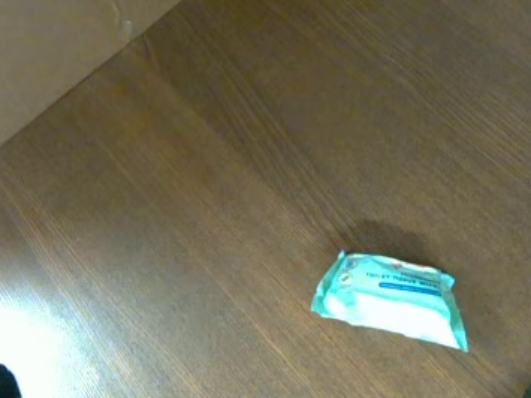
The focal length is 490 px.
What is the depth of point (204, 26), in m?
0.541
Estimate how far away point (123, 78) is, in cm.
53.2
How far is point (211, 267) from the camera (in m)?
0.460
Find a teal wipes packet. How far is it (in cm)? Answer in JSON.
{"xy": [386, 294], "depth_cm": 38.8}
